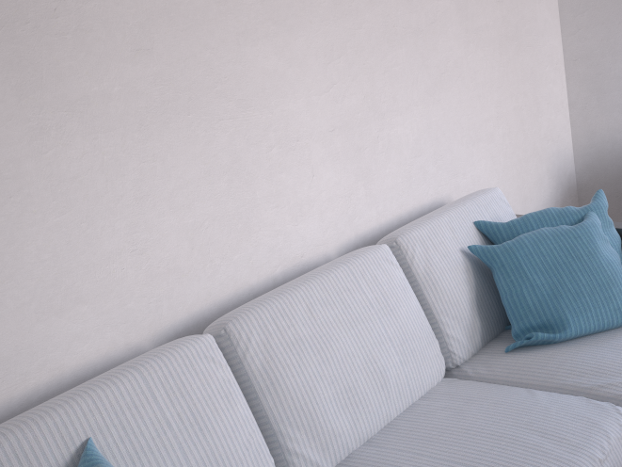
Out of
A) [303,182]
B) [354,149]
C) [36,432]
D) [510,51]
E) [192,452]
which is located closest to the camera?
[36,432]

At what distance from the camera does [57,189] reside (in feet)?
5.44

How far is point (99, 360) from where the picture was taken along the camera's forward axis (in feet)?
5.73

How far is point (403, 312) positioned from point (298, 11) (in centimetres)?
84

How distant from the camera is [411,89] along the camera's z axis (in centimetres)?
266

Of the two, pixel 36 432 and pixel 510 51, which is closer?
pixel 36 432

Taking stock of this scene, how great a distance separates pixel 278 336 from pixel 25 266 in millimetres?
558

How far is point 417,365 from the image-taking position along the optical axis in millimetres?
2120

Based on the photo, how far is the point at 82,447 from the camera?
4.77 feet

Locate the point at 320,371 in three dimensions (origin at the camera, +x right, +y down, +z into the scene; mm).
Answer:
(21, 307, 1879)

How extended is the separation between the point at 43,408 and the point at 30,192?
0.41 m

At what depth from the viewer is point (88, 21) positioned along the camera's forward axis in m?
1.70

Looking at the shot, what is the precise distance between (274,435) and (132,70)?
836 millimetres

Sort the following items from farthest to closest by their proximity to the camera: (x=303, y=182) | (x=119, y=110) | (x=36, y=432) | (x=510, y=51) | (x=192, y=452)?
(x=510, y=51) → (x=303, y=182) → (x=119, y=110) → (x=192, y=452) → (x=36, y=432)

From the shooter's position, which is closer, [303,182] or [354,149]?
[303,182]

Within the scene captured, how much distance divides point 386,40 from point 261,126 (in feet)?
2.12

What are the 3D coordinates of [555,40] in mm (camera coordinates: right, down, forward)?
(1043, -820, 3529)

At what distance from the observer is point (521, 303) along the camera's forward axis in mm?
2312

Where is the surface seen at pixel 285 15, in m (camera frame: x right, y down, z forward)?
(-0.07, -0.57, 2.18)

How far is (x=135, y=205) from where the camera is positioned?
71.2 inches

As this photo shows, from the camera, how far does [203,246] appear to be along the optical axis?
1968mm

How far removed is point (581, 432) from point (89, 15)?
53.9 inches

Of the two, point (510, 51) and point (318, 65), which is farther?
point (510, 51)
